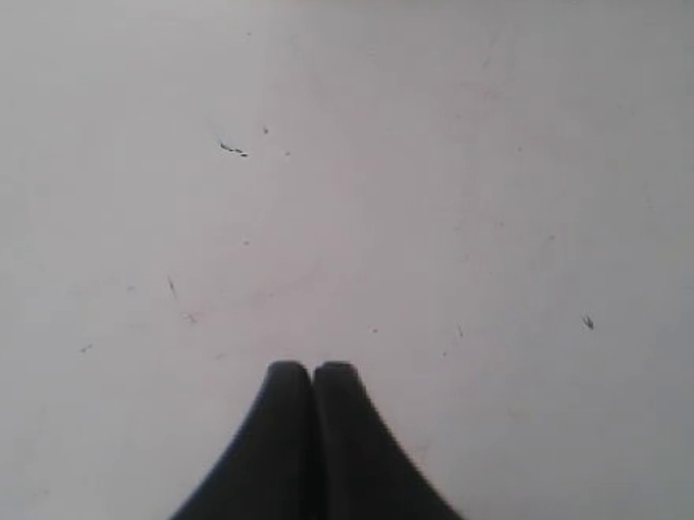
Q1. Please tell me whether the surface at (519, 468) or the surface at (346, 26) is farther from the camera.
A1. the surface at (346, 26)

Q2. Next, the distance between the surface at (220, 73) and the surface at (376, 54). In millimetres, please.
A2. around 68 millimeters

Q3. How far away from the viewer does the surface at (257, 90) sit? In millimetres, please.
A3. around 321 millimeters

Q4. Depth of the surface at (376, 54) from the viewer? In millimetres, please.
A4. around 333 millimeters

